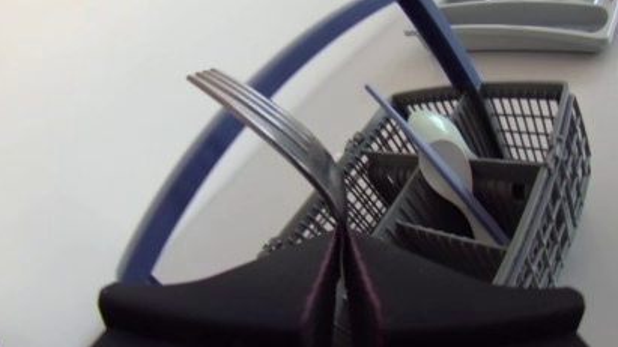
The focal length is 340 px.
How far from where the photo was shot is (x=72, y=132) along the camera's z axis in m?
0.548

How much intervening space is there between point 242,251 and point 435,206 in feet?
1.098

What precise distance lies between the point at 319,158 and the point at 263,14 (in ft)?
2.243

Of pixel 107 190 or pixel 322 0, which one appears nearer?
pixel 107 190

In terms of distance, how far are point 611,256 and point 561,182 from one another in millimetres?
95

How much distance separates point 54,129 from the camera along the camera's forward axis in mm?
528

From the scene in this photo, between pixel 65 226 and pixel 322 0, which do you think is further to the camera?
pixel 322 0

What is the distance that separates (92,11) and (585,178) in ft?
2.538

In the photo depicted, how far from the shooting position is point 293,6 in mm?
710

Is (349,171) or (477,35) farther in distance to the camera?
(477,35)

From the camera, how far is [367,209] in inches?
10.18

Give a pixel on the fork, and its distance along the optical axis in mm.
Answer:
[266,131], 90 mm

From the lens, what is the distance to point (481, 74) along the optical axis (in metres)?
0.410

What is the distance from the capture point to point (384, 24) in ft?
2.715

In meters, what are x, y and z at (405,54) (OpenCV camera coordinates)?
(0.184, -0.229, 0.611)

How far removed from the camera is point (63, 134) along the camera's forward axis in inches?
21.24

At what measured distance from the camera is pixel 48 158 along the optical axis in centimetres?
53.0

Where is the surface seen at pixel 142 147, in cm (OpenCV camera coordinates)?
(-33.4, -4.5, 62.3)
